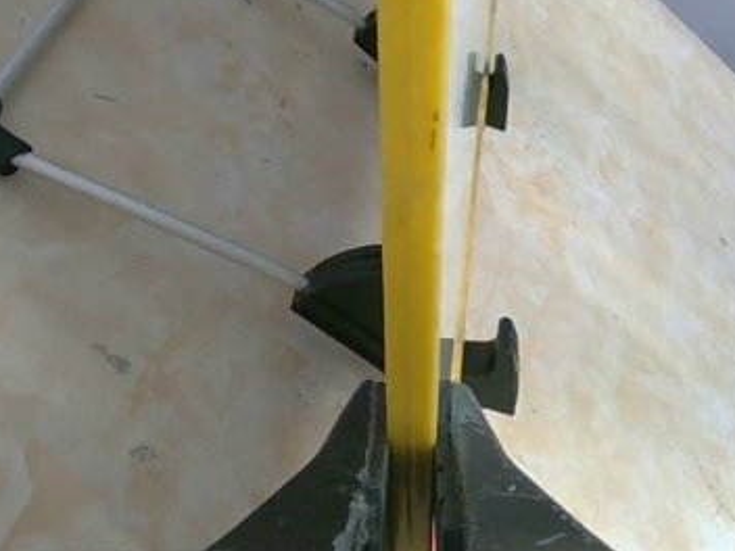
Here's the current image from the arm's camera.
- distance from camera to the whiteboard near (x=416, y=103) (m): 0.079
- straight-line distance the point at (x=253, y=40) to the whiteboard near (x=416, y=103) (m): 0.278
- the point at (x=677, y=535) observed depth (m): 0.322
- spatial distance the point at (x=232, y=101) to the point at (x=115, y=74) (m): 0.043
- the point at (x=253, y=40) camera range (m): 0.343
